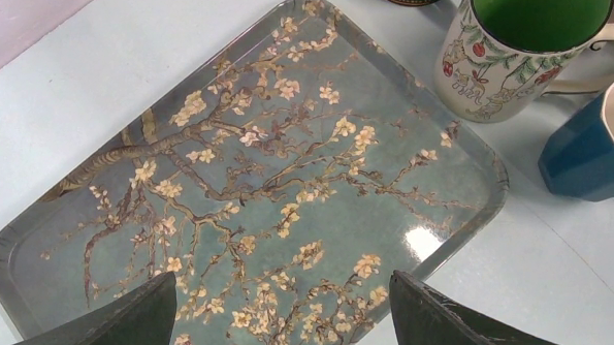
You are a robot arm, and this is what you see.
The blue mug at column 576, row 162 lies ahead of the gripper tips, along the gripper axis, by 16.2 cm.
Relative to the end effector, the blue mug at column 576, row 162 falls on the right.
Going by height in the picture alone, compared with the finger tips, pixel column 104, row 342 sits lower.
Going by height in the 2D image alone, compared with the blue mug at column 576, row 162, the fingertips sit lower.
